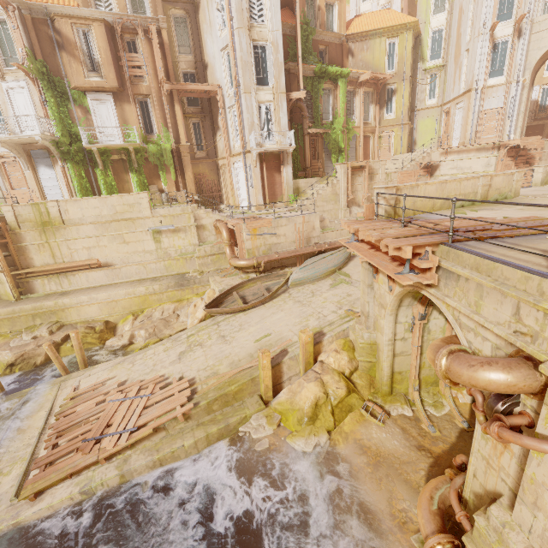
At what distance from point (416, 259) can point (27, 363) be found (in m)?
19.3

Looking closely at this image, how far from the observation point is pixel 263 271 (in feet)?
58.5

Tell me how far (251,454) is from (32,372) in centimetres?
1366

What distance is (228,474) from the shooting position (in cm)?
884

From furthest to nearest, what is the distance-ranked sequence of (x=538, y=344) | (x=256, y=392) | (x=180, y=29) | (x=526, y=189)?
1. (x=180, y=29)
2. (x=526, y=189)
3. (x=256, y=392)
4. (x=538, y=344)

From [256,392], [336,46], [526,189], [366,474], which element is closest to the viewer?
[366,474]

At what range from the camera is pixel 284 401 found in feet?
33.1

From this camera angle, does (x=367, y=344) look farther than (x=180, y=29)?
No

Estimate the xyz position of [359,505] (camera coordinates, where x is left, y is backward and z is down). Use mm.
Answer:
(-2281, -7336, 6201)

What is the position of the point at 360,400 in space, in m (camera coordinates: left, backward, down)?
(-3.11, -9.90, 4.56)

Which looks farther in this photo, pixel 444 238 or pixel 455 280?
pixel 444 238

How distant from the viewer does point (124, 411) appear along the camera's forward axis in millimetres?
10133

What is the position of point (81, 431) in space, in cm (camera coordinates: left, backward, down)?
(689, -982, 566)

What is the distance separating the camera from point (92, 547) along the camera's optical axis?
7621mm

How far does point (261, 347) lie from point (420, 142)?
31.1 meters

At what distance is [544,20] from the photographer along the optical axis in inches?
840

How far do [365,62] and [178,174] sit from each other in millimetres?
21803

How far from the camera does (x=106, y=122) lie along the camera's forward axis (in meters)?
20.4

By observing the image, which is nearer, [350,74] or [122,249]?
[122,249]

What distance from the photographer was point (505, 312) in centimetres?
448

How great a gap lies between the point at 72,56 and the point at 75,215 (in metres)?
11.1

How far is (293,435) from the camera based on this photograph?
9289 mm

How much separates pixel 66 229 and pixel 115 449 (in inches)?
563
